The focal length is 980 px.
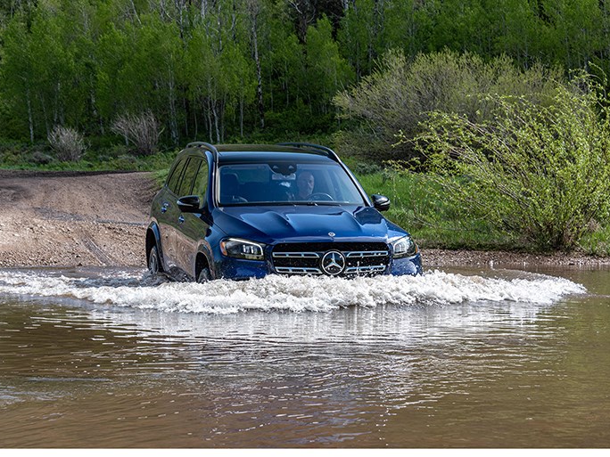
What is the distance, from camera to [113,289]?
10750mm

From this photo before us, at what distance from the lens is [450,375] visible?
236 inches

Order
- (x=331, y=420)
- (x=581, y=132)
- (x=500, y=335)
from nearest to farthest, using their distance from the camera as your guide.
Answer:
1. (x=331, y=420)
2. (x=500, y=335)
3. (x=581, y=132)

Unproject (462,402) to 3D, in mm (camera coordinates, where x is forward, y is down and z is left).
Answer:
(5202, 921, -833)

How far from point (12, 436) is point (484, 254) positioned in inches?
518

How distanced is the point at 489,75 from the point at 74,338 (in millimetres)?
35183

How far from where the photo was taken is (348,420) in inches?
188

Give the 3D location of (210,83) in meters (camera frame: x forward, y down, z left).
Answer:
(74.97, -11.10, 7.19)

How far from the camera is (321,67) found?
79755mm

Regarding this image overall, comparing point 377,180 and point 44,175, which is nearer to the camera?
point 377,180

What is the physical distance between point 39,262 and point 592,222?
9.90m

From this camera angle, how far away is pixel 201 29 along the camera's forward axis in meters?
75.6

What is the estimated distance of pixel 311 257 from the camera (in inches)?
360

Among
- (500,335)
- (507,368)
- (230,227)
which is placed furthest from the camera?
(230,227)

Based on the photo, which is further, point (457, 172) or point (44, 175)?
point (44, 175)

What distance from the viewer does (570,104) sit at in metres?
17.2

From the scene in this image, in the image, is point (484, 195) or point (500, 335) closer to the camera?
point (500, 335)

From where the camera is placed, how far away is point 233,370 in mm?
6190

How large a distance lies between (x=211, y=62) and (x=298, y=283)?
65700 millimetres

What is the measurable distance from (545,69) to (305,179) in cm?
3656

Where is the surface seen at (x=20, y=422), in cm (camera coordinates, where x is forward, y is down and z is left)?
(478, 95, 138)

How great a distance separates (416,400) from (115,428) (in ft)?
5.30

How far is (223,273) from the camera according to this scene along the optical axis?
9.18m
